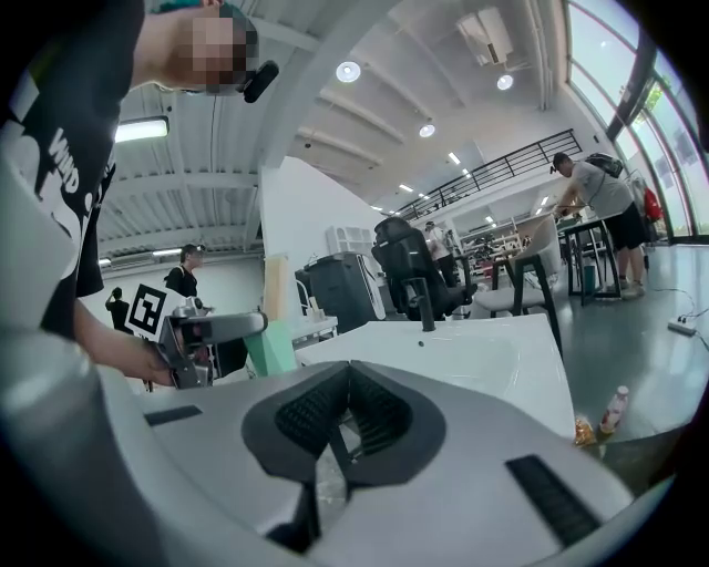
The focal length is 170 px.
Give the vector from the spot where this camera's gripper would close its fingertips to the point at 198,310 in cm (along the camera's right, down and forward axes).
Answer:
(-22.7, -1.0, 9.3)

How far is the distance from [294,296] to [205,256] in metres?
3.518

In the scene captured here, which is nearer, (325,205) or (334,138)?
(325,205)

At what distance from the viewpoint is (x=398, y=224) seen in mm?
1032

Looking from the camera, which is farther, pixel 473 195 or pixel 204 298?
pixel 473 195

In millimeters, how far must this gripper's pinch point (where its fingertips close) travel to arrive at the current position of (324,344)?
559

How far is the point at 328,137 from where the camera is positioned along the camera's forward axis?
4468 millimetres

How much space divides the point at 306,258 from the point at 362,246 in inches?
45.19

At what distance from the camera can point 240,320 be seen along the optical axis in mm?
168

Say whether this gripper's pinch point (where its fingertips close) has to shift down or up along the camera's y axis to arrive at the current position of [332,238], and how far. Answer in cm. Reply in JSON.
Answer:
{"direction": "up", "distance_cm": 84.9}

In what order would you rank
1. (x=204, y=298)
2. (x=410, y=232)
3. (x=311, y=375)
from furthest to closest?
(x=204, y=298) → (x=410, y=232) → (x=311, y=375)

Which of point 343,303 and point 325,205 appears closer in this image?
point 343,303

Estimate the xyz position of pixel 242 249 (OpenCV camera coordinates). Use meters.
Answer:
(-2.902, -0.862, 3.884)

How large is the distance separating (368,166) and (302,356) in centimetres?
753.4

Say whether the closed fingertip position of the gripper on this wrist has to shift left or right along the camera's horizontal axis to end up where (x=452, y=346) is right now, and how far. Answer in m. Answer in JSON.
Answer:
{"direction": "right", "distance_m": 0.252}

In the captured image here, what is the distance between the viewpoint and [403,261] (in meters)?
1.115

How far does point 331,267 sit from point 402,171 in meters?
6.389

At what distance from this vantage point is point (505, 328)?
323 mm

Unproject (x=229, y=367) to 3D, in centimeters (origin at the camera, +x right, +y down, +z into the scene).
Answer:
(-17.9, 12.4, 19.7)

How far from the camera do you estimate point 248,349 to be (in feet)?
0.634

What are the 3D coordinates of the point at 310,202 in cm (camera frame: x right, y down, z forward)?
(-79.1, -151.4, 292.0)

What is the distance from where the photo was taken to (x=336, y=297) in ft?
5.157

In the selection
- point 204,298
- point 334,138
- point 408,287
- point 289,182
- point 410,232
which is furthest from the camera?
point 334,138

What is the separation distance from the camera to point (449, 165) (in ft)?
17.131

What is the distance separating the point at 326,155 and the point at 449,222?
481.0cm

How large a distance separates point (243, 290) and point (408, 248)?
427.3 centimetres

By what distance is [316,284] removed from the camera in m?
1.707
